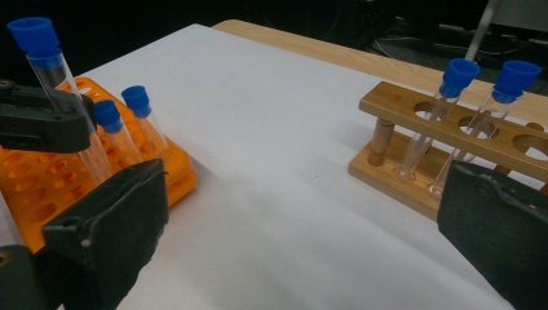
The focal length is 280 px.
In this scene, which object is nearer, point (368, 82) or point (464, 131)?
point (464, 131)

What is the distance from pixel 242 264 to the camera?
0.218 m

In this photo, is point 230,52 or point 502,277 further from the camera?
point 230,52

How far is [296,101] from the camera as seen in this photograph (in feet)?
1.190

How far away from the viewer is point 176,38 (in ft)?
1.811

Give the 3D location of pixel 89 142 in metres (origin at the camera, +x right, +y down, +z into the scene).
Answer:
(-0.108, -0.007, 0.165)

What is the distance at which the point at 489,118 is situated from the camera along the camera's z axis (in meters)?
0.170

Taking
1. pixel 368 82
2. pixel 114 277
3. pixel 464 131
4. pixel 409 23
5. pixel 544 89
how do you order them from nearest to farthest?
pixel 114 277
pixel 464 131
pixel 368 82
pixel 544 89
pixel 409 23

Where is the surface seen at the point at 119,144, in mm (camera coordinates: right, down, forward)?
(-111, -8, 201)

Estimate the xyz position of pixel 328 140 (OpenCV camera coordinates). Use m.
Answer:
(0.060, -0.016, 0.307)

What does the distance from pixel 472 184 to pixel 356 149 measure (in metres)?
0.223

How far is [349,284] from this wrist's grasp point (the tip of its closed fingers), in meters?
0.131

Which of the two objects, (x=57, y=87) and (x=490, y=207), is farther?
(x=57, y=87)

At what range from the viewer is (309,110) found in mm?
347

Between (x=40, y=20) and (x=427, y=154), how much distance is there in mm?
291

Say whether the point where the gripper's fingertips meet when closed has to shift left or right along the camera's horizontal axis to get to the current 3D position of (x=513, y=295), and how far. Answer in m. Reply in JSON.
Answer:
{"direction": "right", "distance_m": 0.047}

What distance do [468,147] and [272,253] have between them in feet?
0.509

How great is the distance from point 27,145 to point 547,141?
0.294 m

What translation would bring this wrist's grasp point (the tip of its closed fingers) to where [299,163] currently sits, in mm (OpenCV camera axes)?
(17, 2, 174)

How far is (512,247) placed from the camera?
0.065 m

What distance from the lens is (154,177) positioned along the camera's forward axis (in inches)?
2.98

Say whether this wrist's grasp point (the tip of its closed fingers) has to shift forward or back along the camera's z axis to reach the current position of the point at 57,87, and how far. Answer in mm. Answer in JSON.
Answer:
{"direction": "forward", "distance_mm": 31}

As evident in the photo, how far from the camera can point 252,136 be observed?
0.323 m

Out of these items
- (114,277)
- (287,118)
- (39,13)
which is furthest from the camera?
(39,13)

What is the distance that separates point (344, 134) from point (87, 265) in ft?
0.928

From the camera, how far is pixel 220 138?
32.4 centimetres

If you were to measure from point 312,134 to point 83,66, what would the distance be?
950mm
